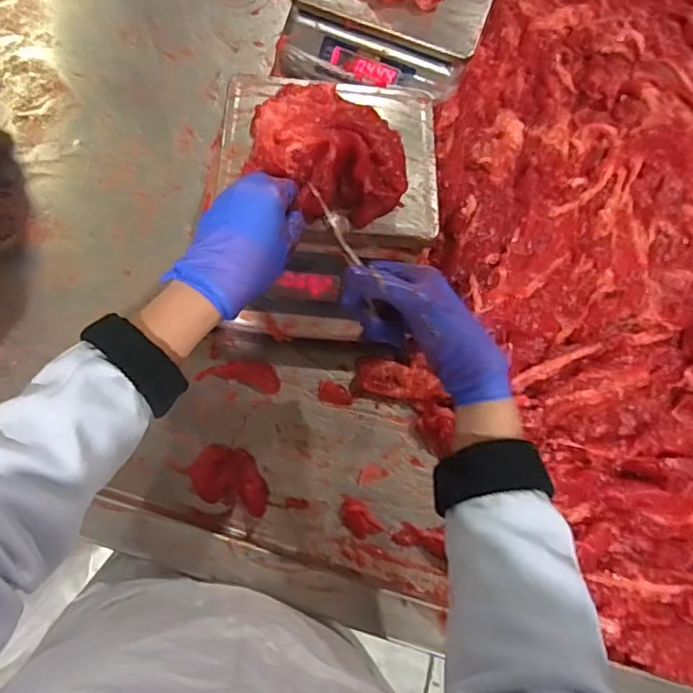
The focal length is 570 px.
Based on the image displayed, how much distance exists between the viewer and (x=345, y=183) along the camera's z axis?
511 millimetres

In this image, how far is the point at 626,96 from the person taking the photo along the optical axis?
0.690 m

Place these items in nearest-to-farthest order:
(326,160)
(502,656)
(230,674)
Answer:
(230,674) < (502,656) < (326,160)

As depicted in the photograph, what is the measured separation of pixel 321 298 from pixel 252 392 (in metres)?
0.125

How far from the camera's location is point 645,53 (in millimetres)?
740

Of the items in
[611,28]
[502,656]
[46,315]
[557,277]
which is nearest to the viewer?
[502,656]

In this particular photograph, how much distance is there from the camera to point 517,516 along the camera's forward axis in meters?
0.398

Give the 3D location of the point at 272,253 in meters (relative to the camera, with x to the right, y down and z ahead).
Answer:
(-0.057, -0.071, 0.418)

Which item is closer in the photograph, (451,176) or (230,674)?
(230,674)

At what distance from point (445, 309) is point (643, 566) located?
345mm

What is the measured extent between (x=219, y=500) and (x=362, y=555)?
0.148m

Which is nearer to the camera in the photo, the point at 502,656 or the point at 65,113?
the point at 502,656

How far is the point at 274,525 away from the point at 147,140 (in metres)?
0.477

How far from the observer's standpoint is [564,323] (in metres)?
0.651

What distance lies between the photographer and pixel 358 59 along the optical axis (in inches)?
26.47

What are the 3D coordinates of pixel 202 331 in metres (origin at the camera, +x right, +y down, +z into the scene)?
(-0.102, -0.011, 0.389)

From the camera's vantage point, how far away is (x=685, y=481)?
60.9 centimetres

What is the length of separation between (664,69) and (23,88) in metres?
0.798

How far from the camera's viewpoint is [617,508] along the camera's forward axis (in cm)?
61.6

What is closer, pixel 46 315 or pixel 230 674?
pixel 230 674

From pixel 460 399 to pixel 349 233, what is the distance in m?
0.176

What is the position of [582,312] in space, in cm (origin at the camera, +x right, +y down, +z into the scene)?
(24.7, -4.0, 65.0)

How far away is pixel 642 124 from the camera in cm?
67.6
